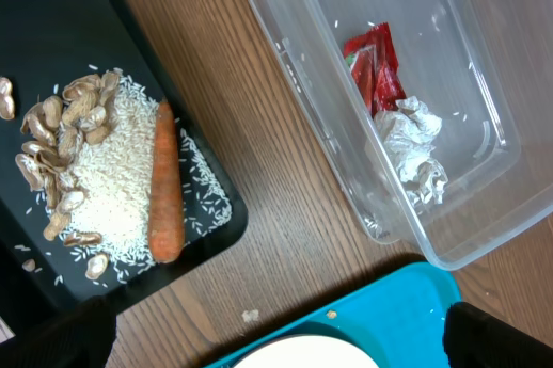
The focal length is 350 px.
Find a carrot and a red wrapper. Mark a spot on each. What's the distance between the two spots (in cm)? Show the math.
Carrot: pixel (167, 217), depth ≈ 26.5 cm
Red wrapper: pixel (368, 48), depth ≈ 29.0 cm
Difference across the image ≈ 21.3 cm
Depth difference = 29.0 - 26.5 = 2.5 cm
Total distance = √(difference across the image² + depth difference²) = √(21.3² + 2.5²) = 21.4 cm
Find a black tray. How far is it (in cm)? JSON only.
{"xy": [27, 41], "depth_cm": 25.3}
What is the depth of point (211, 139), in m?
0.29
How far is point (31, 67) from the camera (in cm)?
25.5
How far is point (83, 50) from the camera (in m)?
0.26
